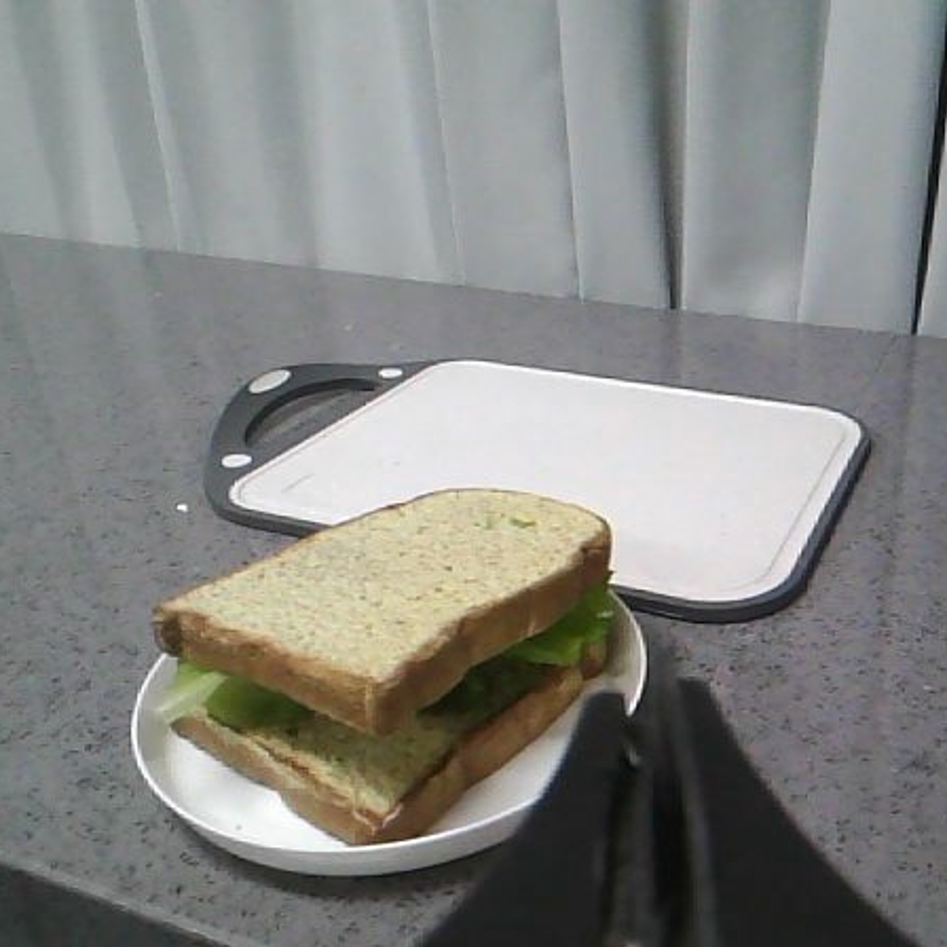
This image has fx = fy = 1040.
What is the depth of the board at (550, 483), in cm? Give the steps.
Actual size ≈ 35.7 cm
Opposite edges: (214, 435), (830, 523)
Size in pixels = sqrt((830 - 214)^2 + (523 - 435)^2) = 622 px
Distance = focal length * actual size / size in pixels = 1040 * 35.7 / 622 = 59.7 cm
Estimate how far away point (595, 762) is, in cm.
9.4
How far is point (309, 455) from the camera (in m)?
0.596
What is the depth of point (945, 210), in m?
0.749
